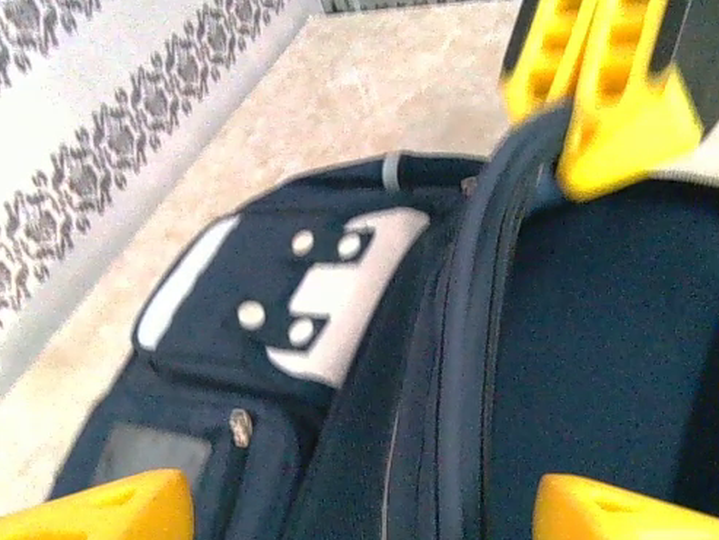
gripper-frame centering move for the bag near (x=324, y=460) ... left 1.5 centimeters, down 9.3 centimeters
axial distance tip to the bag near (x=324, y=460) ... 11.2 centimeters
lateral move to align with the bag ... left 1.5 centimeters
